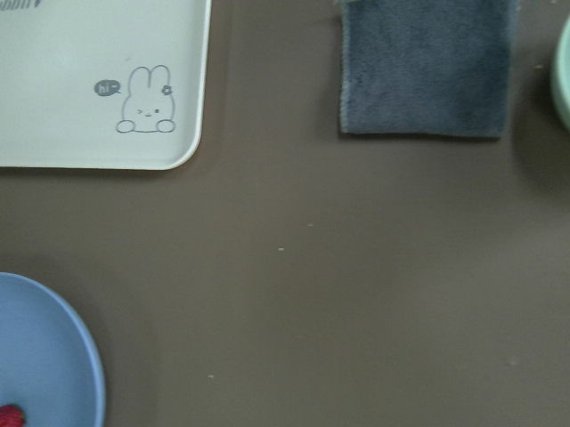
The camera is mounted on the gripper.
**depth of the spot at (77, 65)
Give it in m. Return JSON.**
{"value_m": 0.397}

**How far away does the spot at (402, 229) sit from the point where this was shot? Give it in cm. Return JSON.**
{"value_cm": 32.0}

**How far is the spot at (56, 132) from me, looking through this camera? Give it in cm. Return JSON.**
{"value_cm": 39.7}

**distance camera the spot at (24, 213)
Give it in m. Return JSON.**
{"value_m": 0.403}

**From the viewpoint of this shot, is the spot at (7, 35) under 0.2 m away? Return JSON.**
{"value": false}

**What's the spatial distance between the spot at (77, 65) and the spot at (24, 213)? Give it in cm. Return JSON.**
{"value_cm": 15.3}

